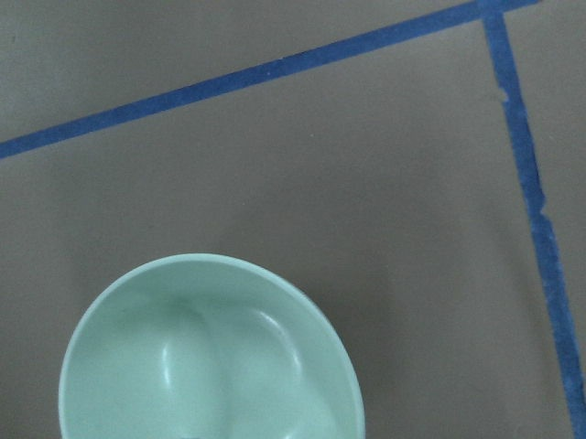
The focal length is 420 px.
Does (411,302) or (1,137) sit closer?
(411,302)

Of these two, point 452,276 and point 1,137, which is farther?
point 1,137

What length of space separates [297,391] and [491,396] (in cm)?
9.6

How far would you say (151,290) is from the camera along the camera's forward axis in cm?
19.8

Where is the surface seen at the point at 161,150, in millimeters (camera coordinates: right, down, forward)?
(-76, -39, 241)

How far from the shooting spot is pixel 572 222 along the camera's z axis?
20.2cm

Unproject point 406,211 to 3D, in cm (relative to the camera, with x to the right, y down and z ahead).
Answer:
(5.7, -0.3, 21.6)

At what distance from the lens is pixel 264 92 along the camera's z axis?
0.230 meters

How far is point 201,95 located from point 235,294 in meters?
0.112

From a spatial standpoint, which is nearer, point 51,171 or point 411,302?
point 411,302

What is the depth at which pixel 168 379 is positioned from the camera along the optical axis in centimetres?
22.3

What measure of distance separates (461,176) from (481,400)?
0.112 meters

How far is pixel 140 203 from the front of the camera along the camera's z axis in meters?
0.244

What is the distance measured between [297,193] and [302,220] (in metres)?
0.015

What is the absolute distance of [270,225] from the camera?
0.230 metres

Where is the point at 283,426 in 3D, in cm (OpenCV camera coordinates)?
(-0.6, 10.8, 21.9)

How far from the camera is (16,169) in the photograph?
0.260 meters

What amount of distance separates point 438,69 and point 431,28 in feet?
0.070

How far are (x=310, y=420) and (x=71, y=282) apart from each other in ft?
0.524

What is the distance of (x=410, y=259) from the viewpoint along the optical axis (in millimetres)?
216

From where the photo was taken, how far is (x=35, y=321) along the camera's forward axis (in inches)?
10.14
